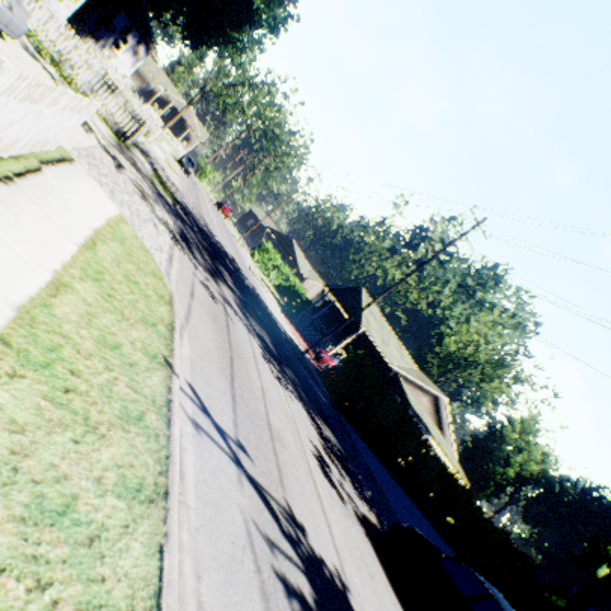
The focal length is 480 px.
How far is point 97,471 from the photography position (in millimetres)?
3337

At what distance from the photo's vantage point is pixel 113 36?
1680 inches

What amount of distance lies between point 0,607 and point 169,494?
83.9 inches

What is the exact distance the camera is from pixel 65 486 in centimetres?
292

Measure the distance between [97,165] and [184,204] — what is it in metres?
15.3

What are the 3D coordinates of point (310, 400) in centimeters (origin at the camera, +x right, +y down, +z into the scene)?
(11, 363, 1801)

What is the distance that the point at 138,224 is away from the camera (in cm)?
1143

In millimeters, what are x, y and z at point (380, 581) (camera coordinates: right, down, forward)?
(1460, 5420, 9140)

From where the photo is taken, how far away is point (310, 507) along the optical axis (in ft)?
27.0

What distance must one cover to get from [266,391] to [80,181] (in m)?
6.17

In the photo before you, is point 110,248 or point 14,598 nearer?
point 14,598

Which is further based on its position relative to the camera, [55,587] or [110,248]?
[110,248]

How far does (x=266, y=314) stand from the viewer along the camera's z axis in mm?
26224

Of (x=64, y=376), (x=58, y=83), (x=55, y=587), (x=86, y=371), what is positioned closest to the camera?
(x=55, y=587)

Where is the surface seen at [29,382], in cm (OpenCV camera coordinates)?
(-208, 57, 334)

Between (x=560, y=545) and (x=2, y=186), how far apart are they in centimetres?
9257

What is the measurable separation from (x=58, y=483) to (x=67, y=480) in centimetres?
10

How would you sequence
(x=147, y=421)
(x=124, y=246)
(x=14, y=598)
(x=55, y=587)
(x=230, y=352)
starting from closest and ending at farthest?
(x=14, y=598)
(x=55, y=587)
(x=147, y=421)
(x=124, y=246)
(x=230, y=352)

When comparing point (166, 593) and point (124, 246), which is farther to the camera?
point (124, 246)

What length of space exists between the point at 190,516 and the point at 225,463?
5.70 feet

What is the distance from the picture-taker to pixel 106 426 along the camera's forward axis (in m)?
3.89

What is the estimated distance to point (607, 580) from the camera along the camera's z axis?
15906mm

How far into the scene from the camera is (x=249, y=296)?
24.7 metres
